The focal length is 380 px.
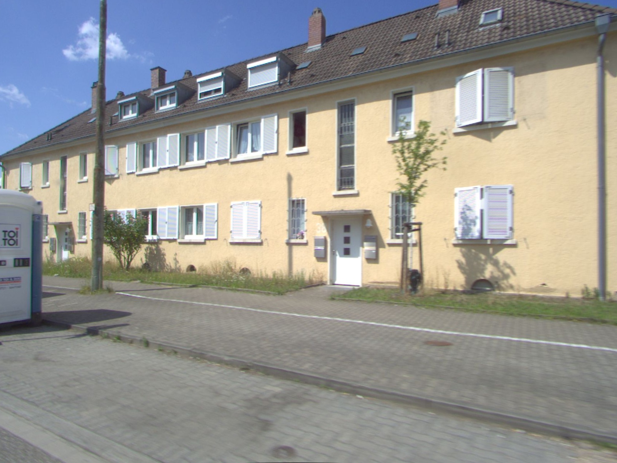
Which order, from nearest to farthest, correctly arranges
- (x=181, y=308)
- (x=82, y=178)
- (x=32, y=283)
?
(x=32, y=283), (x=181, y=308), (x=82, y=178)

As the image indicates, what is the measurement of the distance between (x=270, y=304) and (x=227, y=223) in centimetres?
641

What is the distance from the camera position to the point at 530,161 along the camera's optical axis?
9738 millimetres

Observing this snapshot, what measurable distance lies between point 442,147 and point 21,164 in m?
23.4

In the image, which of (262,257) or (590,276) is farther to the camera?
(262,257)

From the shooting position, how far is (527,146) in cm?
977

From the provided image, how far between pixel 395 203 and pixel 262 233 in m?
4.77

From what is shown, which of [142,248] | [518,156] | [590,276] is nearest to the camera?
[590,276]

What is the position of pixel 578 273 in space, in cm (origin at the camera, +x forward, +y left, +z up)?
(918, -633, -96)

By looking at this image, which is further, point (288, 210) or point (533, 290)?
point (288, 210)

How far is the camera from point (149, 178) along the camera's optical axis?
16.3m

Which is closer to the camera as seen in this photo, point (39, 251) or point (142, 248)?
point (39, 251)

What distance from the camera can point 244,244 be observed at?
13.8 metres

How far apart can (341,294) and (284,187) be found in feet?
16.3

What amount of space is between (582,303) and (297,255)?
7.65 metres

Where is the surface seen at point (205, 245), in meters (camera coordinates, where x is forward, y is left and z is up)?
(14.70, 4.05, -0.53)

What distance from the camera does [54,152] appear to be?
20.0 metres

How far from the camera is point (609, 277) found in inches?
351

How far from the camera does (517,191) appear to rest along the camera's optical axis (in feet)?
32.3

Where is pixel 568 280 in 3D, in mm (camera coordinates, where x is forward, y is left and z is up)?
(9273, -6156, -1132)

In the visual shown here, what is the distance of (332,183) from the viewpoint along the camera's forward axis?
40.1 feet

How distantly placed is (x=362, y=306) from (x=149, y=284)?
279 inches

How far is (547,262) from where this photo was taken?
31.1ft
